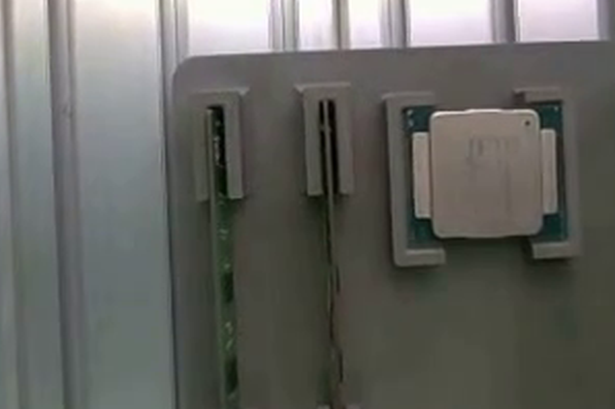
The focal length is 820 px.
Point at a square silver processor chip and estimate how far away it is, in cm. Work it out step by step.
Location: (483, 149)
Endpoints: (484, 110), (488, 238)
Size in the image = √((488 - 484)² + (238 - 110)²) = 128 px
Real size ≈ 4.3 cm
Distance from the camera = focal length · real size / size in the image = 820 · 4.3 / 128 = 27.5 cm
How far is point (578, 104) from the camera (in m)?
0.29
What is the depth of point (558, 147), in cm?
28.0
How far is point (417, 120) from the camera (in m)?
0.28
